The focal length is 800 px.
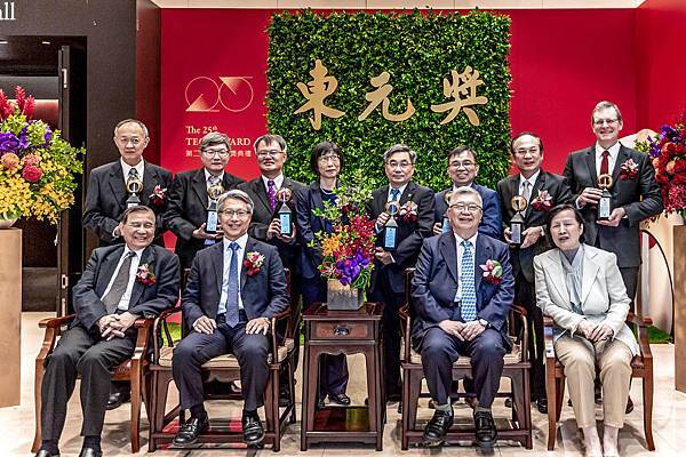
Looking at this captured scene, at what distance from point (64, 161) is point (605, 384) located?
361cm

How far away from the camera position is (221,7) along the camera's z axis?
8508mm

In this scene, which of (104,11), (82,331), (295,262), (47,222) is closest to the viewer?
(82,331)

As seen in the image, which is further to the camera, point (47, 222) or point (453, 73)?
point (47, 222)

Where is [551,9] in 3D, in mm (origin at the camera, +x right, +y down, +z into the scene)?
(2188, -2296, 8414)

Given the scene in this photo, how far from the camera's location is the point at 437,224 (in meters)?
5.13

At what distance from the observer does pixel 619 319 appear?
14.3ft

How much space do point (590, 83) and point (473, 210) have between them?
462 cm

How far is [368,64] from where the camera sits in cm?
750

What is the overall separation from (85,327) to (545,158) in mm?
5487

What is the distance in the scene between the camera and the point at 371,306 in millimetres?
4660

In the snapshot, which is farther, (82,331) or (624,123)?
(624,123)

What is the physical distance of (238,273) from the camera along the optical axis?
4531mm

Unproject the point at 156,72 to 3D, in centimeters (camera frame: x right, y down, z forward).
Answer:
(-192, -161, 826)

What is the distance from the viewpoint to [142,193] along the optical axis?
5.21m

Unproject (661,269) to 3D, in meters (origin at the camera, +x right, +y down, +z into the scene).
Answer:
(3.14, 0.40, 7.91)

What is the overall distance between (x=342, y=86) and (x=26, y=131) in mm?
3224

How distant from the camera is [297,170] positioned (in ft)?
25.0

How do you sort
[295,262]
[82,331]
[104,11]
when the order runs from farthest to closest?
1. [104,11]
2. [295,262]
3. [82,331]

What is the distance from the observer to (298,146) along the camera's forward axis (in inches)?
299

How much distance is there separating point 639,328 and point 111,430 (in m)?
3.07

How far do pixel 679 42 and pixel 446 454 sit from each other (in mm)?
4912

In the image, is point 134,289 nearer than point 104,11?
Yes
